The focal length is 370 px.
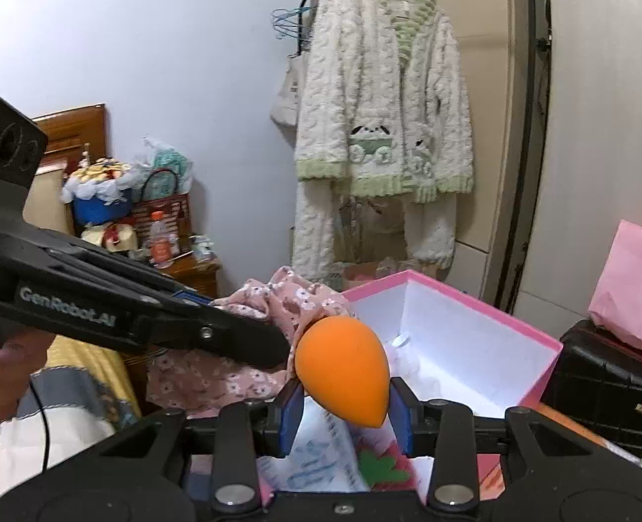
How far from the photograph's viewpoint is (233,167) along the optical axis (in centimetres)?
145.1

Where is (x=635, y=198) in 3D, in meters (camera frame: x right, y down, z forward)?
(0.776, -0.187, 0.675)

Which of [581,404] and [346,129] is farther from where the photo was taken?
[346,129]

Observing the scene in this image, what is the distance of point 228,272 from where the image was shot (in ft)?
5.219

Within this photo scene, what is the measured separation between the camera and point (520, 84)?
3.264 feet

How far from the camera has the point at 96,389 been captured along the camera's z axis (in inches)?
28.26

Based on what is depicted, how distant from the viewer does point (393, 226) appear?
144.7 cm

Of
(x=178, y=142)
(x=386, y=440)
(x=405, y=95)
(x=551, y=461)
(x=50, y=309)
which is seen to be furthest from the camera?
(x=178, y=142)

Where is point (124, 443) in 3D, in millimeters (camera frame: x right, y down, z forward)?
(-47, 41, 70)

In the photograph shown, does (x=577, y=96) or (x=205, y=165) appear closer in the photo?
(x=577, y=96)

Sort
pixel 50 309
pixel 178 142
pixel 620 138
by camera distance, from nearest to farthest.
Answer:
pixel 50 309 < pixel 620 138 < pixel 178 142

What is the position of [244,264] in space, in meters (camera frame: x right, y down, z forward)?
(-0.337, 0.013, 1.615)

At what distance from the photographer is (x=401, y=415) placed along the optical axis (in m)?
0.108

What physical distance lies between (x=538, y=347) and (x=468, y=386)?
11.0cm

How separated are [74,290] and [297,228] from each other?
0.974m

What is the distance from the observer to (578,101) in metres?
0.740

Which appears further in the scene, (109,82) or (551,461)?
(109,82)

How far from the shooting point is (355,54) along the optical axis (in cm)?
85.4

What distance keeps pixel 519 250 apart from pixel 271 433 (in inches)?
46.80

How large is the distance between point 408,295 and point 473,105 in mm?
948

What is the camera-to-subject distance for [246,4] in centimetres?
121.1

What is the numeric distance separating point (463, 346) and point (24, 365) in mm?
400

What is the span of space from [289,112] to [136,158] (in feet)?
1.968
